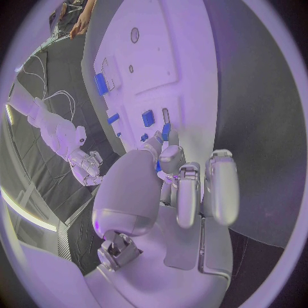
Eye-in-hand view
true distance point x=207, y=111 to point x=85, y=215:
1.362 meters
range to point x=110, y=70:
0.149 meters
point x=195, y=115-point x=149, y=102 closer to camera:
point x=195, y=115
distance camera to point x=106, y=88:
0.225 meters
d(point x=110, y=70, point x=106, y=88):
0.094 meters
